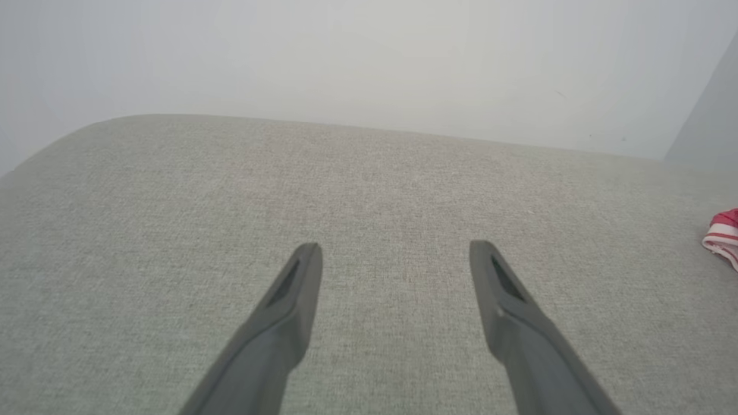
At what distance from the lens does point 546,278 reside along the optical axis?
23.4 cm

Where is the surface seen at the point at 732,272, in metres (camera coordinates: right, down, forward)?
(0.270, 0.050, 0.247)

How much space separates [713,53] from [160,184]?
0.794 m

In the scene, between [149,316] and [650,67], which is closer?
[149,316]

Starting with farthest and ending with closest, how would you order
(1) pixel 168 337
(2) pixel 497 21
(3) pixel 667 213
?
(2) pixel 497 21 → (3) pixel 667 213 → (1) pixel 168 337

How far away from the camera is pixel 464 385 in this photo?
0.182 metres

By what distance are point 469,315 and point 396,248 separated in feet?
0.215

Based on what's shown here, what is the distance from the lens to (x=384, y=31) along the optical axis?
1.781 ft

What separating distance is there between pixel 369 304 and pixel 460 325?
0.052m

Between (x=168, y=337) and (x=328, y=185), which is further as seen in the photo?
(x=328, y=185)

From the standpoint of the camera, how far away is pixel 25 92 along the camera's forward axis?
62.4cm

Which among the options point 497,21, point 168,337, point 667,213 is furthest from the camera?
point 497,21

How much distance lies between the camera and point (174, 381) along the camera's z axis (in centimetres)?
18.0

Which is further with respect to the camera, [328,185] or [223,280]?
[328,185]

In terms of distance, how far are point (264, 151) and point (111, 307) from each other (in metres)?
0.190

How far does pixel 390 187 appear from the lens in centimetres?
31.1

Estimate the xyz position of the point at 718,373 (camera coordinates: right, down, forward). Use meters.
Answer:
(0.196, 0.094, 0.188)

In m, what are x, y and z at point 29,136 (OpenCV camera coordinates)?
(-0.593, -0.125, 0.671)

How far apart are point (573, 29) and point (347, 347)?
576mm

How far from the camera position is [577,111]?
60.2 centimetres

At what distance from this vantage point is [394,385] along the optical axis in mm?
181

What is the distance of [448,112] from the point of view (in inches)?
24.17

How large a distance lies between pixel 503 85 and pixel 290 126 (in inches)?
14.15
